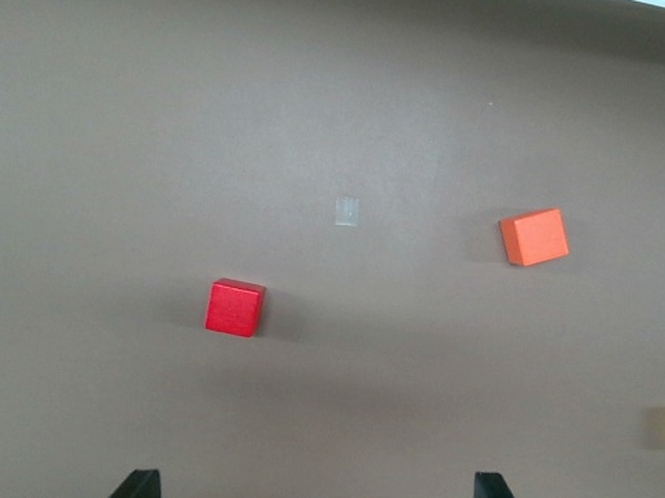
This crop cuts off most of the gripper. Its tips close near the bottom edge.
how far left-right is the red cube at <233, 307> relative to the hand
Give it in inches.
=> 4.4in left
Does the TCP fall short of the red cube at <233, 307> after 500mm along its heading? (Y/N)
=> N
